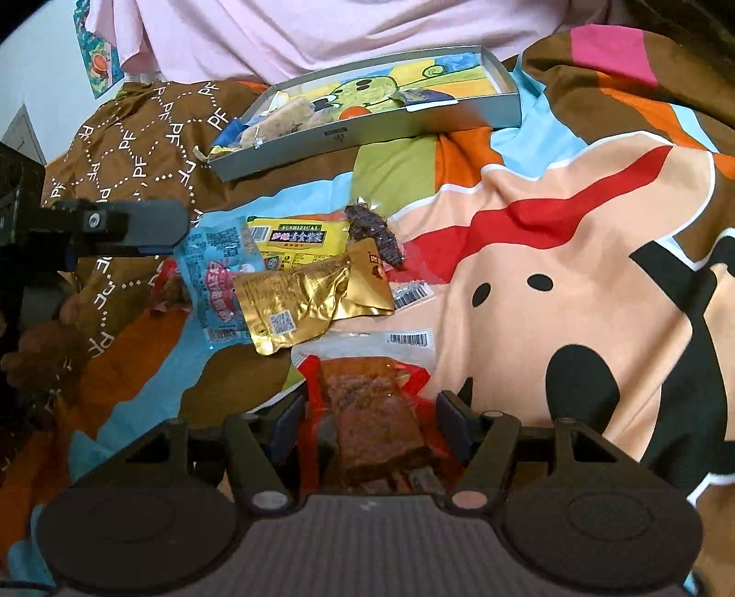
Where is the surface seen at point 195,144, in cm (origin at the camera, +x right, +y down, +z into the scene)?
(-22.0, -21.9, 34.7)

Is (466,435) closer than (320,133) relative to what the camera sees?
Yes

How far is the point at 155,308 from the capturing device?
27.5 cm

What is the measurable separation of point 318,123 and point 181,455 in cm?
34.7

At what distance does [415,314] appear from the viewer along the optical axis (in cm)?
20.8

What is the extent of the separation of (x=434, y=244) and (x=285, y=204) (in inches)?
5.93

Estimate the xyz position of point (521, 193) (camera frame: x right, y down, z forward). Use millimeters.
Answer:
(105, -88, 211)

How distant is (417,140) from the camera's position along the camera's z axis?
285mm

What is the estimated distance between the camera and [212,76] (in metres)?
0.459

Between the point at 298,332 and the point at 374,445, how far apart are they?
0.320ft

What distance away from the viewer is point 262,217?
0.971 ft

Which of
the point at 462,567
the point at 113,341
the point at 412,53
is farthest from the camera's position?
the point at 412,53

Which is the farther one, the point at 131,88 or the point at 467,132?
the point at 131,88

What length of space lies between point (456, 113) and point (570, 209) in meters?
0.147

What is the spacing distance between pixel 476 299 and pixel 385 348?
0.057m

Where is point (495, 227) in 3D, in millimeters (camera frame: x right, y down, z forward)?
(87, -64, 222)

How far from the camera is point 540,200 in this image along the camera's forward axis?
0.205 metres

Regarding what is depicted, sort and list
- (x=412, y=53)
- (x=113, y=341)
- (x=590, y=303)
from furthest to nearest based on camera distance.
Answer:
(x=412, y=53), (x=113, y=341), (x=590, y=303)

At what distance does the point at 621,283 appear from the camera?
131mm

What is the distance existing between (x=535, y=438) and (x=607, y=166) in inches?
8.19

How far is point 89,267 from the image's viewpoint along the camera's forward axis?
309 mm

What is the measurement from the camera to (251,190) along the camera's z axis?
34.8cm

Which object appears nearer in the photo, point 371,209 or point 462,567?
point 462,567
